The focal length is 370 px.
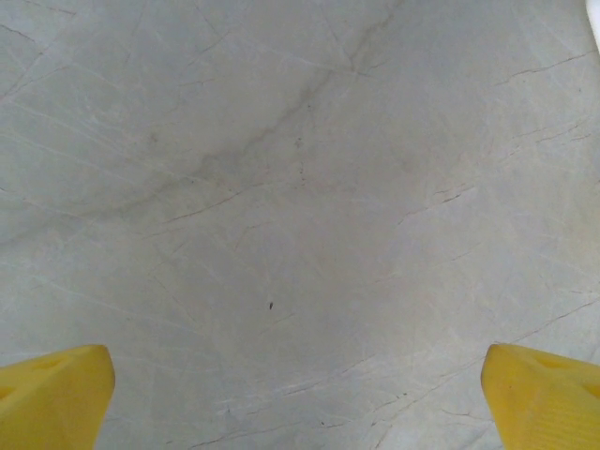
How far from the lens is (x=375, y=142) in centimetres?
15.5

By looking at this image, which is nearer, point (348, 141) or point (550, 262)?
point (348, 141)

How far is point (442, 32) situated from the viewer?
0.15 metres

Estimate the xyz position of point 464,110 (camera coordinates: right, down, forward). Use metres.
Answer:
(0.075, -0.051, 0.161)

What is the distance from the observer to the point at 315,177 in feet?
0.50

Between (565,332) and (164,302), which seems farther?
(565,332)

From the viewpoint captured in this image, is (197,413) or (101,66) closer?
(101,66)

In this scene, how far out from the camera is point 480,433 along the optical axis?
183 mm

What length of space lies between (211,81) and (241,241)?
0.208ft

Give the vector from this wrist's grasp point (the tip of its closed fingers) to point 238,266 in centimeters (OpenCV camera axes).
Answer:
(-2.4, -1.9, 5.8)

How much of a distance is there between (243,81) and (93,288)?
0.326 feet

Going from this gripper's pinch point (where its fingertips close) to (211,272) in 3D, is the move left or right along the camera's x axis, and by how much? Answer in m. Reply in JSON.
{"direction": "left", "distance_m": 0.034}

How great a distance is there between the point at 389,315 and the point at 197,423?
0.10 metres

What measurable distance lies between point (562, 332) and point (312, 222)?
5.63 inches

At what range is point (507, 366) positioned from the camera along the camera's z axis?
8.4 centimetres

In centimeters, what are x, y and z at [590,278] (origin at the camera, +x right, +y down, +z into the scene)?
(14.9, 2.7, 18.4)

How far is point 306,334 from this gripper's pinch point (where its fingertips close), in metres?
0.07

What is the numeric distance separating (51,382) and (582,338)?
0.23 meters

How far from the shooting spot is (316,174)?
15.2 cm

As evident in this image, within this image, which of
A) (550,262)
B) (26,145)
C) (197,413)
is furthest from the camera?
(550,262)

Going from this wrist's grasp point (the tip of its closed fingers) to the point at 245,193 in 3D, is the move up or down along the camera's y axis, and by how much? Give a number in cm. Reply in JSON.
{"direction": "up", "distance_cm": 4.8}

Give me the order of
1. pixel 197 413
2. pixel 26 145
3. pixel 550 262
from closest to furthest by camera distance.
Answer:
pixel 26 145 → pixel 197 413 → pixel 550 262

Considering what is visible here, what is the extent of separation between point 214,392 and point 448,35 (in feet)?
0.60

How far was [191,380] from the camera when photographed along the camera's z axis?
0.15 m

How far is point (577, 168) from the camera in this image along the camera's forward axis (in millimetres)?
175

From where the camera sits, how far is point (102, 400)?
0.292ft

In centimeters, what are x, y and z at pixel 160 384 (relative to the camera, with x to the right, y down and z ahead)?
(-5.5, 6.5, 15.1)
